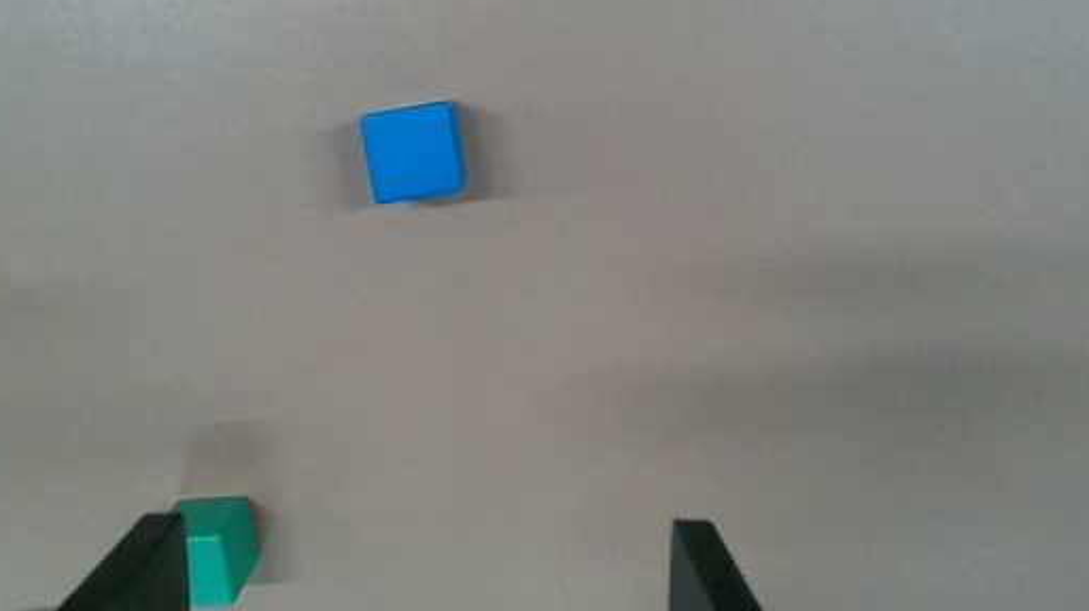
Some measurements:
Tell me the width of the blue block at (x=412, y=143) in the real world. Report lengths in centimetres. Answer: 5.1 centimeters
